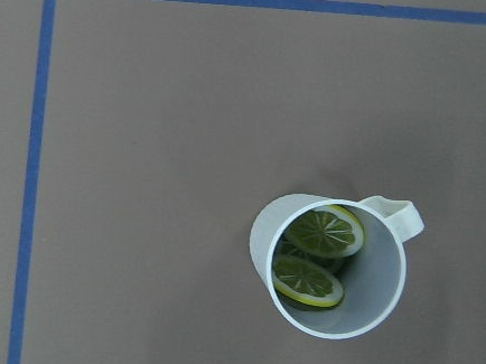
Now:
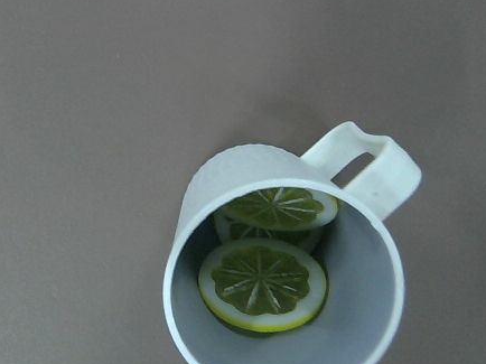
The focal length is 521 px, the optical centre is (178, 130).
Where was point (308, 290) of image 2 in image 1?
[332, 291]
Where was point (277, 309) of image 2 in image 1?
[313, 294]
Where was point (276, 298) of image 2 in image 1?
[312, 289]
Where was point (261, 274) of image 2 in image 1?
[302, 276]
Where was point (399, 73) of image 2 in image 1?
[410, 177]
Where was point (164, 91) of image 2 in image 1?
[262, 145]
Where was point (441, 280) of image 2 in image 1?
[409, 322]
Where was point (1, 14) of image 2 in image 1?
[175, 67]
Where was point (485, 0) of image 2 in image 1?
[471, 148]
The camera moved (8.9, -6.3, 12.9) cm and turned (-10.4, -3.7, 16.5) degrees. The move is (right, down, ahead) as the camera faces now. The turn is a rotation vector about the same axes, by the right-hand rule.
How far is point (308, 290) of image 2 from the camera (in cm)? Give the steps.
Match in image 1: (332, 291)
Lens distortion: small
Corrected for the turn = (332, 291) rotated by (10.4, 3.7, -16.5) degrees = (390, 142)
Disparity in y = 142 - 290 = -148 px
Pixels from centre = 142 - 130 = 12 px
Depth = (focal length * move down - pixels from centre * move ahead) / disparity = (521 * (-6.3) - 12 * 12.9) / (-148) = (-3282.3 - 154.8) / (-148) = -3437.1 / (-148) = 23.2 cm
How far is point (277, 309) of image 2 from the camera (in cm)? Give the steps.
Match in image 1: (313, 294)
Lens distortion: small
Corrected for the turn = (313, 294) rotated by (10.4, 3.7, -16.5) degrees = (372, 150)
Disparity in y = 150 - 309 = -159 px
Pixels from centre = 150 - 130 = 20 px
Depth = (focal length * move down - pixels from centre * move ahead) / disparity = (521 * (-6.3) - 20 * 12.9) / (-159) = (-3282.3 - 258) / (-159) = -3540.3 / (-159) = 22.3 cm
